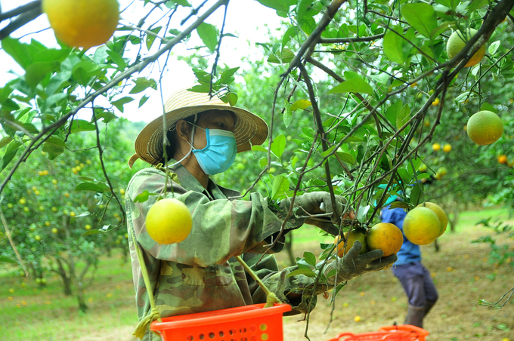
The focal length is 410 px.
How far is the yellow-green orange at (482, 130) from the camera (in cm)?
127.4
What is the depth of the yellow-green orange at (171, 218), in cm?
71.7
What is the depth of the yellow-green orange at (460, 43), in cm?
114.2
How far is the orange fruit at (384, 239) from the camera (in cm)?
131.4
